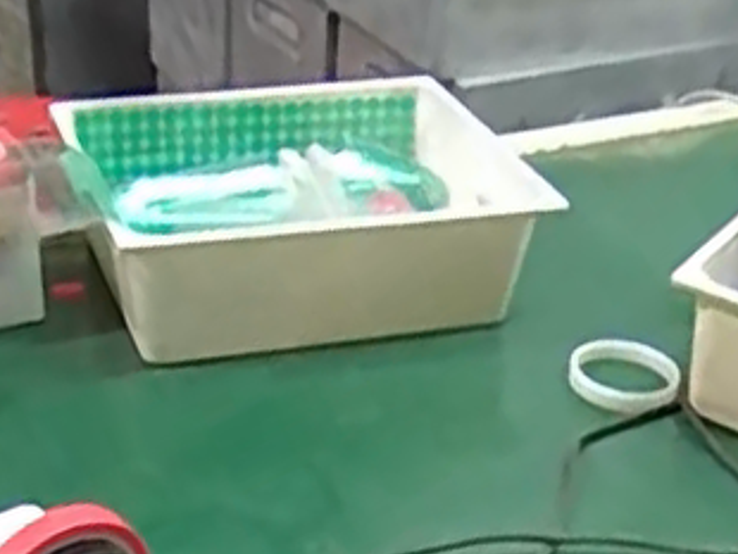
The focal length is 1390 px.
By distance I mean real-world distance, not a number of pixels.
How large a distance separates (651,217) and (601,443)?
371 millimetres

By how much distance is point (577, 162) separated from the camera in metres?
1.461

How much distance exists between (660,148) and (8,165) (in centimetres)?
71.1

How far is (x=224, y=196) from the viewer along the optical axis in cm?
120.8

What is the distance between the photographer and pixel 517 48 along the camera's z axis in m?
1.820

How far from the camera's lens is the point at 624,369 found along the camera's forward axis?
1.117 metres

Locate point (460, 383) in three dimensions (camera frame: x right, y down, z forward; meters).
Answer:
(0.073, 0.086, 1.116)

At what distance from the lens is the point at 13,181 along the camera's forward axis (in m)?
1.025

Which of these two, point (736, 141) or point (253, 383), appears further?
point (736, 141)

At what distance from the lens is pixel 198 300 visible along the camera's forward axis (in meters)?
1.066

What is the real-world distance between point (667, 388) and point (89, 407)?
0.442m

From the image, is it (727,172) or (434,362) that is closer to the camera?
(434,362)

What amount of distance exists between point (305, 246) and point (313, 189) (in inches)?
4.07

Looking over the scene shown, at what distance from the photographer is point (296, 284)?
108.4 cm

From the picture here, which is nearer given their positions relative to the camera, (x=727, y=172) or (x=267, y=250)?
(x=267, y=250)

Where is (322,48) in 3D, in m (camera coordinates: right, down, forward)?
(-0.066, -0.321, 2.005)

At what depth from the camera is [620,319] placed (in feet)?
4.075

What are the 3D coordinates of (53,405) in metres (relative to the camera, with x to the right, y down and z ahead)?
(-0.233, 0.095, 1.020)

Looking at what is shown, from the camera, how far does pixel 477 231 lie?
1.110 meters

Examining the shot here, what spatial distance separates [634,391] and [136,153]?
0.484 metres

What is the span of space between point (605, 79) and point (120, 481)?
1.154 metres
